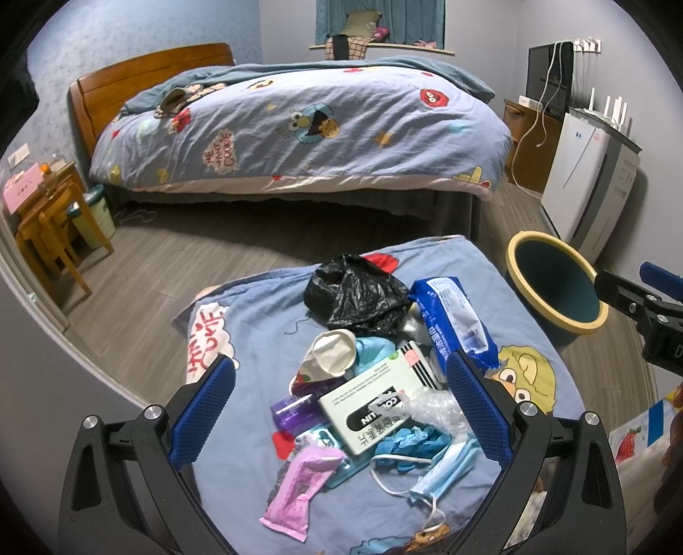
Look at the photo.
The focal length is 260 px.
- Depth to the wooden-framed bed @ (298, 128), please.
- 0.621m
- Need depth of the white-and-green carton @ (376, 401) from the camera.
- 0.248m
- The pink sachet @ (298, 487) and the purple bottle @ (294, 412): which one is nearer to the camera?
- The pink sachet
- Can you tell how far the face mask @ (444, 470) is from the camera?
- 0.188m
- depth from camera for the blue wet-wipe pack @ (456, 316)
- 0.290m
